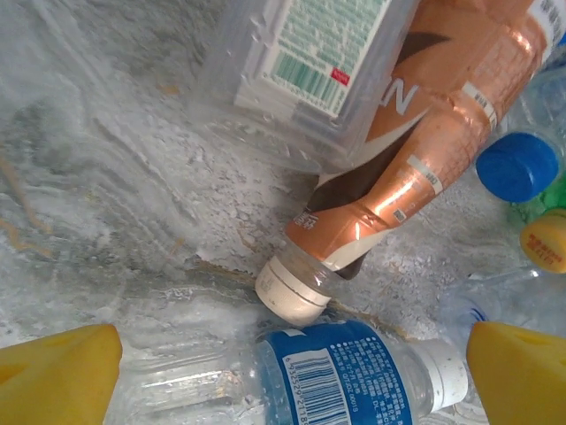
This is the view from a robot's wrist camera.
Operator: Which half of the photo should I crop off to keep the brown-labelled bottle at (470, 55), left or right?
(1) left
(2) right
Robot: (1) left
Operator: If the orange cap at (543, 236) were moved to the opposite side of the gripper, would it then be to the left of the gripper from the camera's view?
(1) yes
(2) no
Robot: (1) yes
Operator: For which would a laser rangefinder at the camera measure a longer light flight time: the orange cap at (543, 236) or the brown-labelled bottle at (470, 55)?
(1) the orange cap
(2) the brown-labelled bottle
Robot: (1) the orange cap
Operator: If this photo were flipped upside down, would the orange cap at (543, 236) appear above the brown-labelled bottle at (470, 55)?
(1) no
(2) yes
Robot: (2) yes
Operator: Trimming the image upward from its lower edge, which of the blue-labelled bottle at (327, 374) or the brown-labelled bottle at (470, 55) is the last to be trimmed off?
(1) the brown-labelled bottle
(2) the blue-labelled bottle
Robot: (1) the brown-labelled bottle
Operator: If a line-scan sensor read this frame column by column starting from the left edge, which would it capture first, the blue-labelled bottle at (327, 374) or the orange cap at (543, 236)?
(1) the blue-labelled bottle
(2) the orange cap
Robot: (1) the blue-labelled bottle
